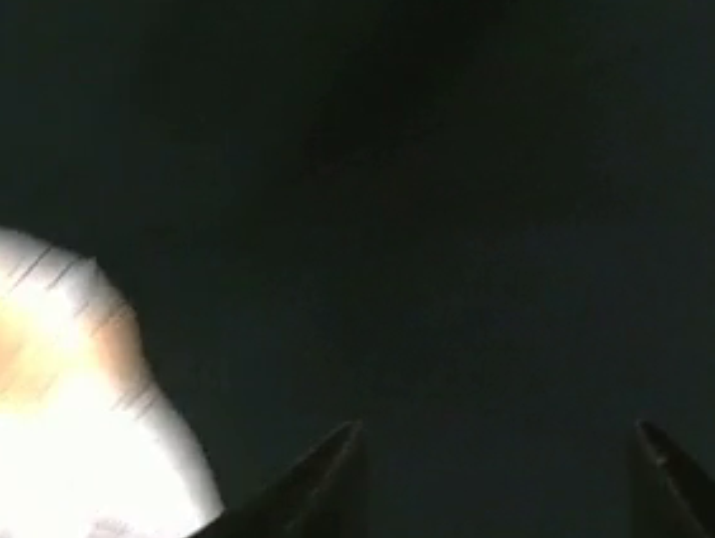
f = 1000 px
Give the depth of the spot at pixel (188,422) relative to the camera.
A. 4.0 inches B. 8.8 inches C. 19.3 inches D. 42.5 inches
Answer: B. 8.8 inches
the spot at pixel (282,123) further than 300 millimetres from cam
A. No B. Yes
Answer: A. No
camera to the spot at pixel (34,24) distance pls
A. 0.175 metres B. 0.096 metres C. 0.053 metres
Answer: A. 0.175 metres
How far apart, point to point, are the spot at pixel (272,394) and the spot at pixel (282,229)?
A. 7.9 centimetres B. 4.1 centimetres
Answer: B. 4.1 centimetres
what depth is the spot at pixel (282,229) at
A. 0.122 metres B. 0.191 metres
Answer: B. 0.191 metres
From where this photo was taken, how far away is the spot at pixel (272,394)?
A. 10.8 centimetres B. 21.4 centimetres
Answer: B. 21.4 centimetres
